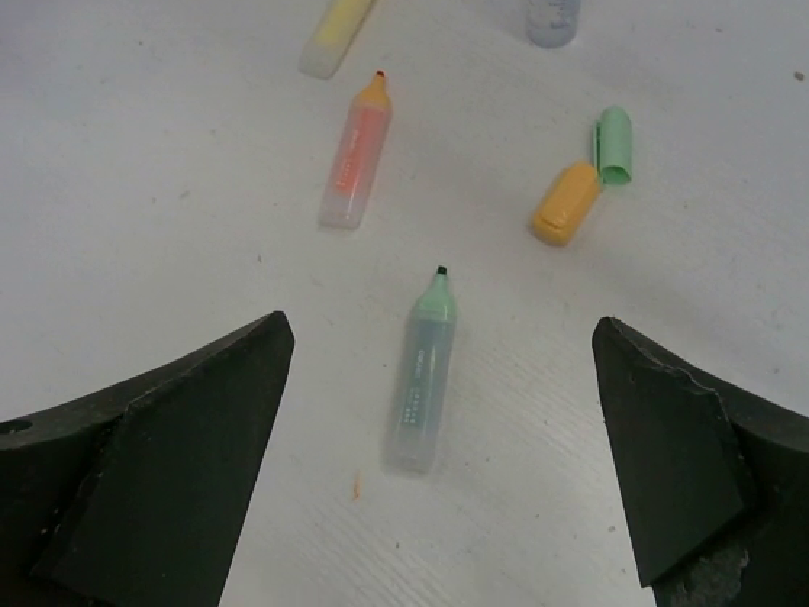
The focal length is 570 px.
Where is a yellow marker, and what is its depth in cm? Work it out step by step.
Position in the image: (558, 216)
Endpoints: (543, 241), (590, 165)
Span in the image = √((590 - 543)² + (241 - 165)²) = 89 px
Physical span ≈ 4.8 cm
Depth = focal length · physical span / span in the image = 570 · 4.8 / 89 = 30.7 cm
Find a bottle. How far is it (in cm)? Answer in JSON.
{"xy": [556, 19], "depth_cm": 33.4}
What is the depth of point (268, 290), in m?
0.315
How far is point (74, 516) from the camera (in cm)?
6.8
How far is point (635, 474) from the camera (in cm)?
11.6
